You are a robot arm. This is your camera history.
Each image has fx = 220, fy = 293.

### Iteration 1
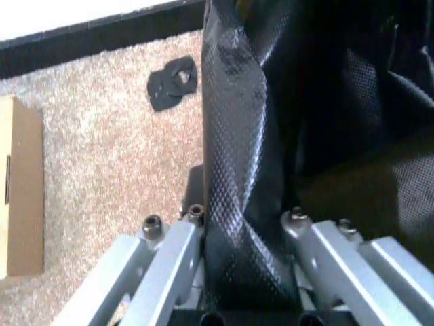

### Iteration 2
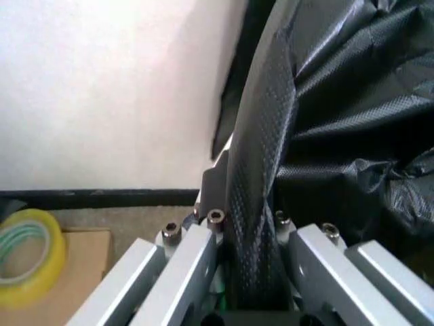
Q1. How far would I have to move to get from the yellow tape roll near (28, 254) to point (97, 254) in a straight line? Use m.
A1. About 0.11 meters, straight-line.

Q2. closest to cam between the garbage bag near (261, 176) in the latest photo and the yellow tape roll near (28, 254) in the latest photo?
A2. The garbage bag is closest.

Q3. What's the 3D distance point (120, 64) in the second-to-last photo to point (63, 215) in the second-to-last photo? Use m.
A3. The distance is about 0.20 meters.

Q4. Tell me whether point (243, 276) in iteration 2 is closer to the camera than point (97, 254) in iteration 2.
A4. yep

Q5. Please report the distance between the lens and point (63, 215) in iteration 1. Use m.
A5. Estimated at 0.31 meters.

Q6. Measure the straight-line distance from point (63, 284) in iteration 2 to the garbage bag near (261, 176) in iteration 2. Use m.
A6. Roughly 0.44 meters.

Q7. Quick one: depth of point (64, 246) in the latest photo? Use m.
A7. Maybe 0.41 meters.

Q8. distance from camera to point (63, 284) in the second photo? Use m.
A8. Estimated at 0.39 meters.

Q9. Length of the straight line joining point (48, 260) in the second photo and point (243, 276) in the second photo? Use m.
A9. I get 0.42 meters.

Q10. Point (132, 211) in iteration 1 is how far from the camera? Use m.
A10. Depth: 0.31 meters.

